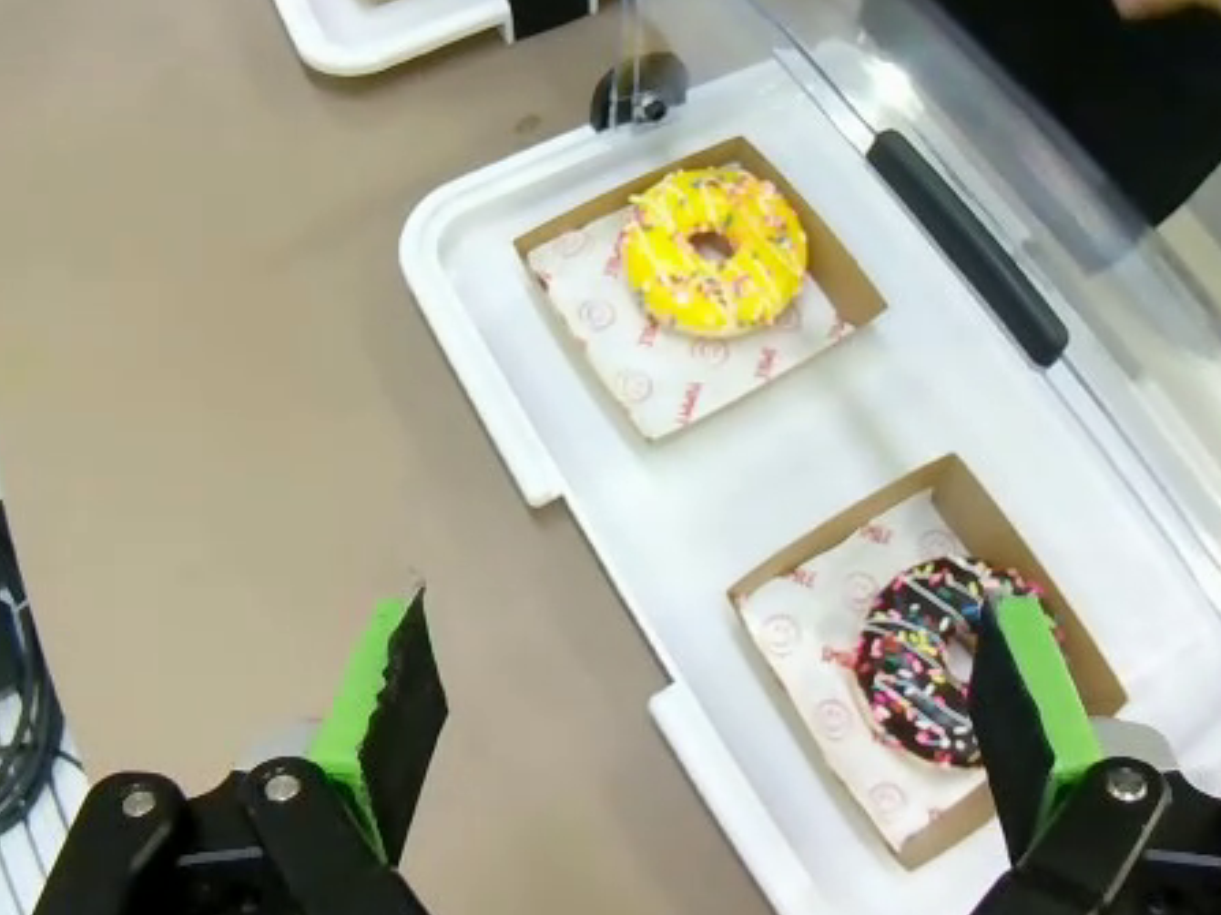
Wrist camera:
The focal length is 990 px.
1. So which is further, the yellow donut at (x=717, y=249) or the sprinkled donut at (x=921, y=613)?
The yellow donut
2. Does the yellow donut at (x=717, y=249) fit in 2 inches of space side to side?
No
